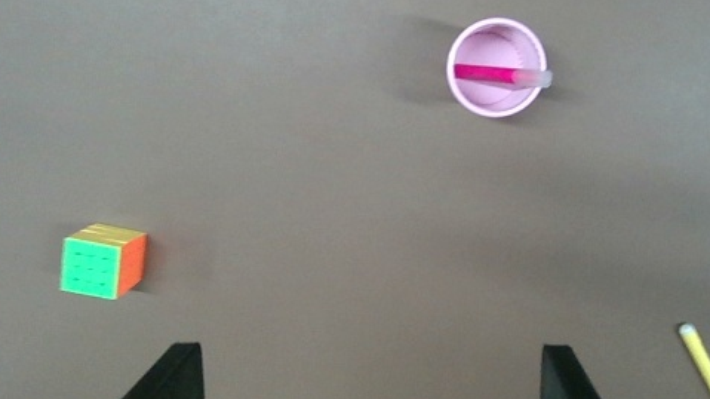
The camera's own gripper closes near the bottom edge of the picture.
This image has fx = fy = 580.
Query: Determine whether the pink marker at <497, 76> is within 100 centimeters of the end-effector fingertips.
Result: Yes.
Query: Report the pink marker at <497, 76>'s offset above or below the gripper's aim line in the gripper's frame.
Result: Up 11.2 centimeters.
